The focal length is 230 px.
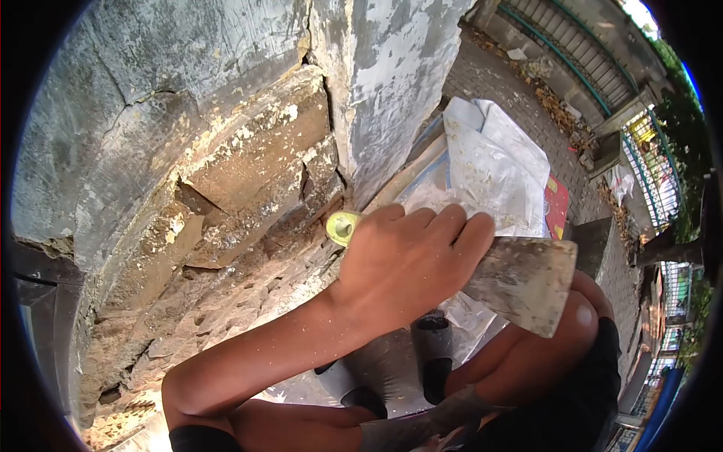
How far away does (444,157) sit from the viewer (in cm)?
58.4

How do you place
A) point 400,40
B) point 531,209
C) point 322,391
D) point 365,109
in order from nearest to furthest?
point 400,40 → point 365,109 → point 322,391 → point 531,209

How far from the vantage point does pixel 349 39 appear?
0.13 meters

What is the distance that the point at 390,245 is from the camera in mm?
146

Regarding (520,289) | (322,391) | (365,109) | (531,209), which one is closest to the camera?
(520,289)

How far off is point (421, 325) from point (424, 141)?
1.704 ft

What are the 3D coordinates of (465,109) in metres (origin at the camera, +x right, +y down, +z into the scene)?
(0.361, -0.425, 0.711)

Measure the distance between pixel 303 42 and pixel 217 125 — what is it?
0.10 metres

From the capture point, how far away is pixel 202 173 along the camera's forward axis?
154 millimetres

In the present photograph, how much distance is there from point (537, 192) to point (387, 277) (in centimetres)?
76.5

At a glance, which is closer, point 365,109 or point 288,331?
point 288,331

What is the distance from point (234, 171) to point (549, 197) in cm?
95.7

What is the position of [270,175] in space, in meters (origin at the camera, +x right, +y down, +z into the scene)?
(-0.103, -0.055, 0.231)

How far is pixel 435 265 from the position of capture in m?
0.14

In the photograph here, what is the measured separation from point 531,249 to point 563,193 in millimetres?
888

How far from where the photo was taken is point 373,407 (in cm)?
46.9

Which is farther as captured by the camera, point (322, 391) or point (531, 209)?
point (531, 209)

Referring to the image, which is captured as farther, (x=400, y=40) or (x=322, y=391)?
(x=322, y=391)

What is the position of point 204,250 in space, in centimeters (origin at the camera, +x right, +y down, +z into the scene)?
(-20.0, 3.0, 23.7)

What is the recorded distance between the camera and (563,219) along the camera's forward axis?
2.180 feet

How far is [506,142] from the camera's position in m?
0.67

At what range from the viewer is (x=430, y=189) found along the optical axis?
0.59 meters

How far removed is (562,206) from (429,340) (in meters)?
0.74
